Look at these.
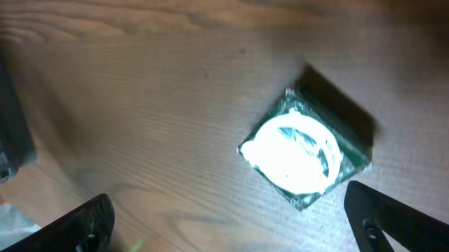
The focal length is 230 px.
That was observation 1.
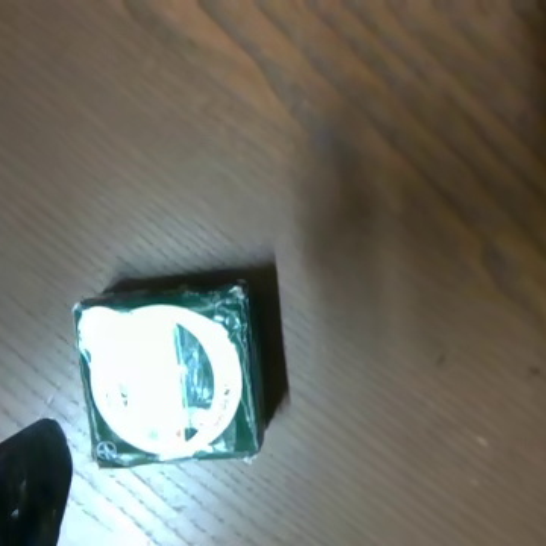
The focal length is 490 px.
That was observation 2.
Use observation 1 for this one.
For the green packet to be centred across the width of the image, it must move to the left.
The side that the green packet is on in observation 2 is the left.
